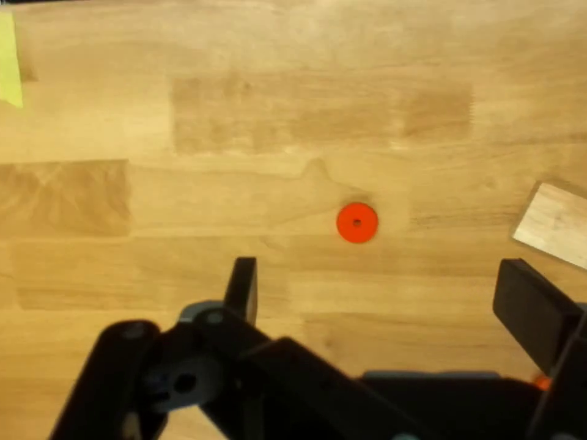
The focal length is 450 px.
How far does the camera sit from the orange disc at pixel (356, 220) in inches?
16.0 in
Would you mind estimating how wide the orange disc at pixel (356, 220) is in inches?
1.5 in
